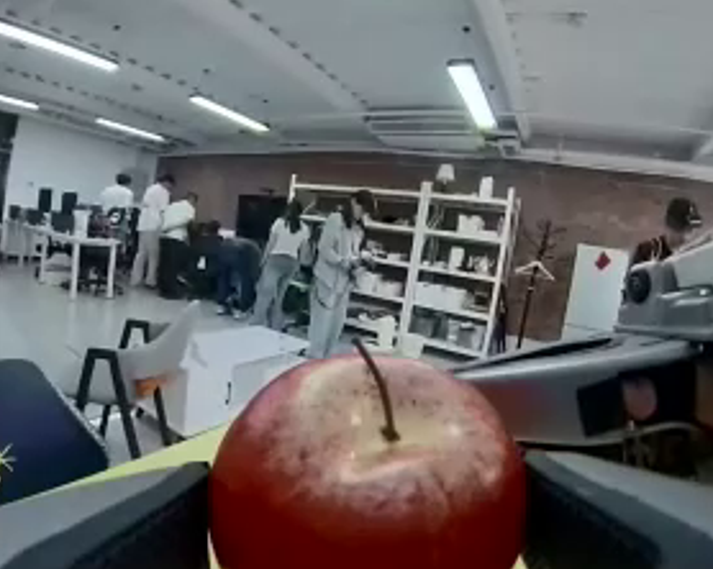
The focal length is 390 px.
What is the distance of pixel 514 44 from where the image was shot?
262.1 cm

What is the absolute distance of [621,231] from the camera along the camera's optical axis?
382.8 cm

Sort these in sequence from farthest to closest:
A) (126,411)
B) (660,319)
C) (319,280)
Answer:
1. (319,280)
2. (126,411)
3. (660,319)

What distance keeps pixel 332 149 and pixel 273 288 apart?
88.53 inches

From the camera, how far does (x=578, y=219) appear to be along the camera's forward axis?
13.280ft

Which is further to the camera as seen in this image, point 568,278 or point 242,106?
point 242,106

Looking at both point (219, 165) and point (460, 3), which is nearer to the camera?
point (460, 3)

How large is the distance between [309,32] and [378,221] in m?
2.370

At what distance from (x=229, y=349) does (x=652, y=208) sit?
4.504 m

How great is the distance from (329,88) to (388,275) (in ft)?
7.659

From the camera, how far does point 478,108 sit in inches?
125.32

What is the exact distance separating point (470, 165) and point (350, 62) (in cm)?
199.8

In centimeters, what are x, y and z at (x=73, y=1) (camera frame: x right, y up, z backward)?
(-249.3, 247.1, -247.0)

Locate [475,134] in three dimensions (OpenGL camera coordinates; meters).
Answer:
(1.380, 1.735, -4.192)

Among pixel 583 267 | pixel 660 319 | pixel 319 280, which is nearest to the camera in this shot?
pixel 660 319

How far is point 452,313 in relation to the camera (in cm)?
444.0

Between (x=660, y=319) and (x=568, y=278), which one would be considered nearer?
(x=660, y=319)

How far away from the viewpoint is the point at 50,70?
151.85 inches

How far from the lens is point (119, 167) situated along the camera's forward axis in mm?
5688

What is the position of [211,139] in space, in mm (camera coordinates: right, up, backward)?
(-2334, 2328, -5789)

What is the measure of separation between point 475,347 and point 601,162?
8.272 feet

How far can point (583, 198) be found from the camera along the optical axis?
4035mm

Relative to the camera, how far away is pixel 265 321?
4223 millimetres
